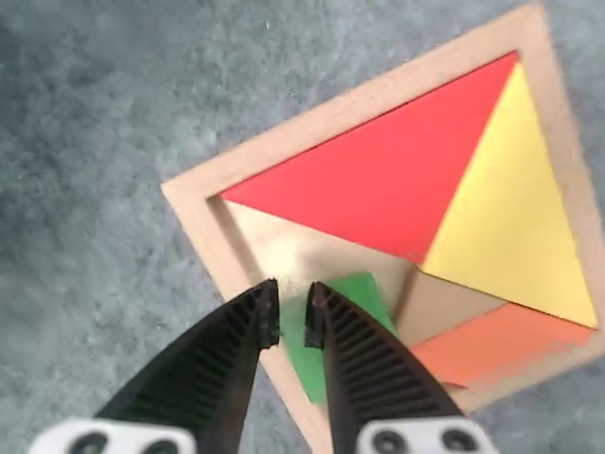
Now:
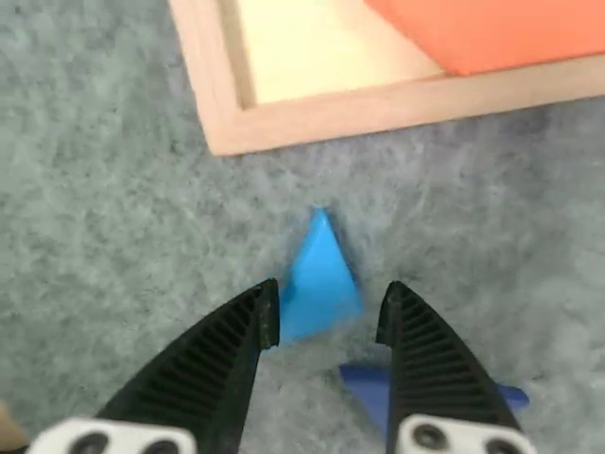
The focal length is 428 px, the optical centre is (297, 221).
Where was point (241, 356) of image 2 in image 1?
on the gripper
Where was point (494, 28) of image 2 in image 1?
[483, 347]
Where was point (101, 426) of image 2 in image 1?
on the gripper
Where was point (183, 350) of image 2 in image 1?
on the gripper
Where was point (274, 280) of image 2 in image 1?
on the gripper
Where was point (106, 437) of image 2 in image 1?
on the gripper
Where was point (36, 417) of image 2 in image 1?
out of view
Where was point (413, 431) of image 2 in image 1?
on the gripper
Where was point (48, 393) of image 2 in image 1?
out of view
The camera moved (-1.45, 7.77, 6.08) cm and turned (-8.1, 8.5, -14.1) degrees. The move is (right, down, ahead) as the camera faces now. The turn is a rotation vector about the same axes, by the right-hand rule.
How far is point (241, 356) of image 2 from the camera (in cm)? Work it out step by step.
Same point in image 1: it moves with the camera, so can't triangulate
Estimated depth ≈ 9.8 cm
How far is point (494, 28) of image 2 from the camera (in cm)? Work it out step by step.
Same point in image 1: (483, 347)
Lens distortion: small
Corrected for the turn = (483, 347) rotated by (8.1, -8.5, 14.1) degrees = (381, 310)
Shift in y = 310 − 28 = 282 px
Pixels from centre = 310 − 221 = 89 px
Depth = (focal length × move down − pixels from centre × move ahead) / shift = (428 × 7.77 − 89 × 6.08) / 282 = (3325.56 − 541.12) / 282 = 2784.44 / 282 = 9.9 cm
